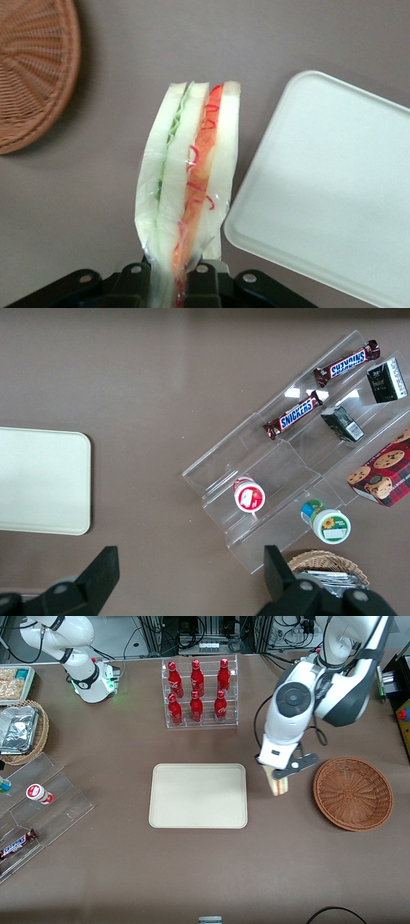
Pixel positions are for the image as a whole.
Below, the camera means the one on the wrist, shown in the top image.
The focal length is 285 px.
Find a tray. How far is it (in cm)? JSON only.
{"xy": [343, 196], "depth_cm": 39.2}
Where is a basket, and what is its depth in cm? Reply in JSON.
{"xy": [14, 57], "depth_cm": 39.0}
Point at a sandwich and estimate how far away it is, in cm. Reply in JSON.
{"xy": [191, 174], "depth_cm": 13.5}
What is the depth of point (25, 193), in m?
0.444
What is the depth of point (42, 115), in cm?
35.7
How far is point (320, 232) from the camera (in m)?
0.404
